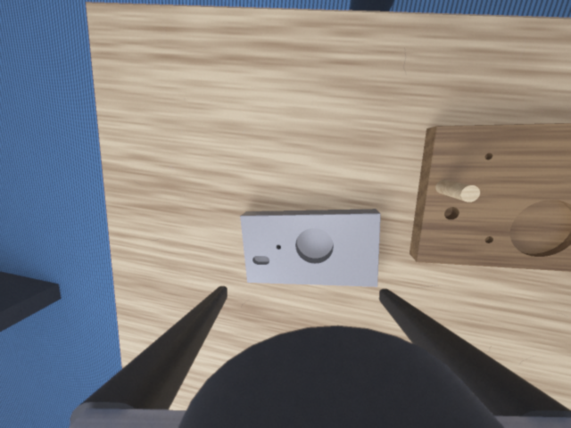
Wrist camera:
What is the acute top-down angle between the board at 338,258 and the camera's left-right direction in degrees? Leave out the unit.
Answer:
3
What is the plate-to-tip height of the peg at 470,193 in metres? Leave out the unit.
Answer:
0.04
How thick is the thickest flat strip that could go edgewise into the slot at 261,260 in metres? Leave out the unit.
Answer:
0.01
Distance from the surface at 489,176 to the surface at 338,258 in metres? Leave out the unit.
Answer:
0.13
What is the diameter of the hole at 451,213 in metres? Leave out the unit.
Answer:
0.01
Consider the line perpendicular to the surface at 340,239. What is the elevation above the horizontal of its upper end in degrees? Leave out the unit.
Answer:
90
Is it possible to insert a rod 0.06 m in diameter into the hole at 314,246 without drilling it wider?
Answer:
no
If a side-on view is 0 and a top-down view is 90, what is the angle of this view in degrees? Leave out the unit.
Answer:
73
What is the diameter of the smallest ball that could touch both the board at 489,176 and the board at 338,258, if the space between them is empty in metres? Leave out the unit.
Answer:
0.03
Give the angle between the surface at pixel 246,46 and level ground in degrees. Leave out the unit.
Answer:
0
